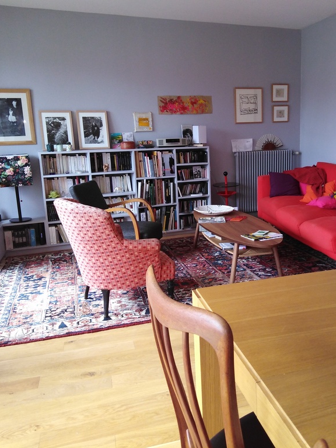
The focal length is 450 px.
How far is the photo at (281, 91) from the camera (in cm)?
580.4
